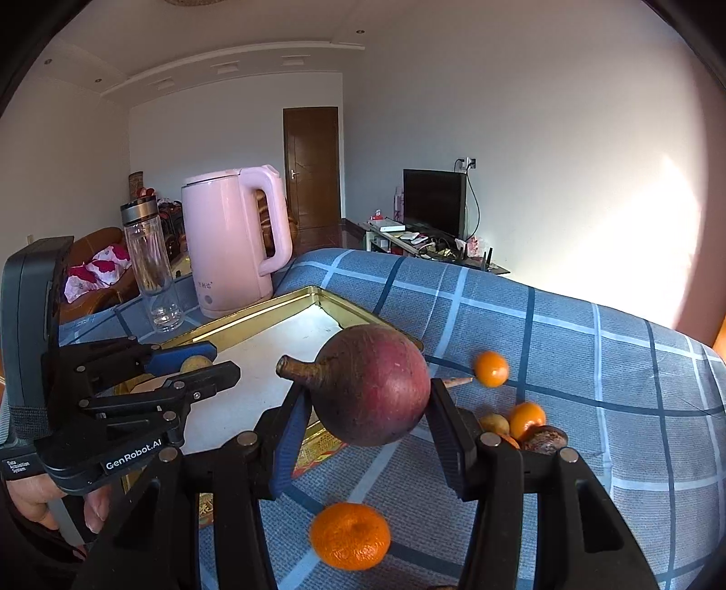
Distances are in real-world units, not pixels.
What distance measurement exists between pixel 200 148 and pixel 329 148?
2.041m

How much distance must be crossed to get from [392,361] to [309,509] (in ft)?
0.496

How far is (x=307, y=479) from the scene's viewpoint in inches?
7.31

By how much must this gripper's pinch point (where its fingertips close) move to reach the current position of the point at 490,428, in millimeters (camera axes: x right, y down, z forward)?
(102, 60, 71)

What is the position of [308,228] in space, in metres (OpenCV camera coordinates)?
(-0.938, -1.357, 4.297)

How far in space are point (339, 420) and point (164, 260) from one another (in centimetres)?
41.1

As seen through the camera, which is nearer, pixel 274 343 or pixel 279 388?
pixel 279 388

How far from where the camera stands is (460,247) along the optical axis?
5.212 ft

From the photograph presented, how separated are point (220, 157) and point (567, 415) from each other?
4584mm

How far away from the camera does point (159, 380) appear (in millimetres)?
251

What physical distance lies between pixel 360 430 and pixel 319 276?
1.262 feet

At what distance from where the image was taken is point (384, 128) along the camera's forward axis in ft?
8.416

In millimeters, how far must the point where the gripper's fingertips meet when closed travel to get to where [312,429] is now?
74

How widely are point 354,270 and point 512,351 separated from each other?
26.9 centimetres

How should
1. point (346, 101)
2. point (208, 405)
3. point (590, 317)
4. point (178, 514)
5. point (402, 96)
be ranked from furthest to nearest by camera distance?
point (346, 101) → point (402, 96) → point (590, 317) → point (208, 405) → point (178, 514)

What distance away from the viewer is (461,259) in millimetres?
1557

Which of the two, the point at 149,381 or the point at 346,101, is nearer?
the point at 149,381

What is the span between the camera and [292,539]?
0.138 meters

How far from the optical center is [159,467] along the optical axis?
0.052 metres

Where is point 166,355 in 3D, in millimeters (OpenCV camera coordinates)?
(-136, 29, 153)

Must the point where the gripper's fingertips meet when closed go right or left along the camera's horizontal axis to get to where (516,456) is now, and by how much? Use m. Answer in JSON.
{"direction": "right", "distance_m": 0.040}

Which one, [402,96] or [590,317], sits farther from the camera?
[402,96]

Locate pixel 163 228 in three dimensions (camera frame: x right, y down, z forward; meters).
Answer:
(-2.761, -1.139, 2.932)

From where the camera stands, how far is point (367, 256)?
46.3 centimetres

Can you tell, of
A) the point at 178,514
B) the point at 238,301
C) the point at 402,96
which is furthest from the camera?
the point at 402,96

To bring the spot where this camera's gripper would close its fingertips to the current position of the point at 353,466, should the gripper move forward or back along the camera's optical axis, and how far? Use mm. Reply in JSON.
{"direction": "forward", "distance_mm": 68}

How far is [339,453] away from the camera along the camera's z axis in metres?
0.209
